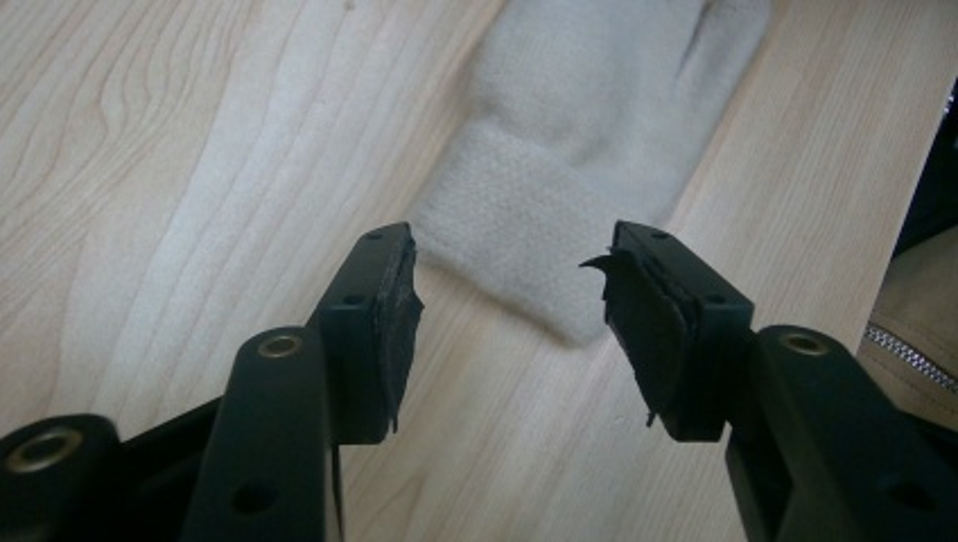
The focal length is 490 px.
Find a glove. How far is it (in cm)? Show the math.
Position in the image: (606, 75)
Endpoints: (473, 72), (686, 180)
Size in pixels = sqrt((686 - 473)^2 + (180 - 72)^2) = 239 px
True size: about 8.8 cm
Depth = focal length * true size / size in pixels = 490 * 8.8 / 239 = 18.0 cm
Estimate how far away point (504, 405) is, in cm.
16.7
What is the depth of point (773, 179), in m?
0.194
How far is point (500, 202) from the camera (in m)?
0.159
